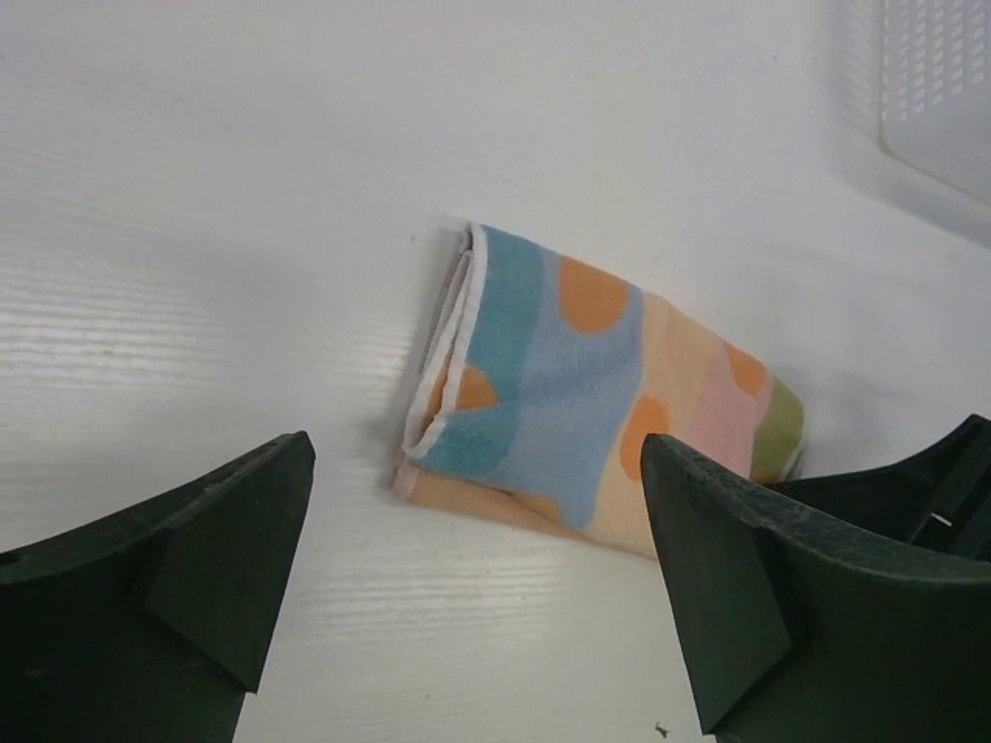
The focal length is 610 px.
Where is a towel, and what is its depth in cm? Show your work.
Pixel: (573, 387)
Opposite edges: (576, 540), (642, 290)
Apparent size = √((642 − 576)² + (540 − 290)²) = 259 px
Physical size ≈ 13.0 cm
Distance from the camera = focal length × physical size / apparent size = 610 × 13.0 / 259 = 30.6 cm
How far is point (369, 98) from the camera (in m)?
0.269
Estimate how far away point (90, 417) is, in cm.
21.2
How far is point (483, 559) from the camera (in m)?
0.287
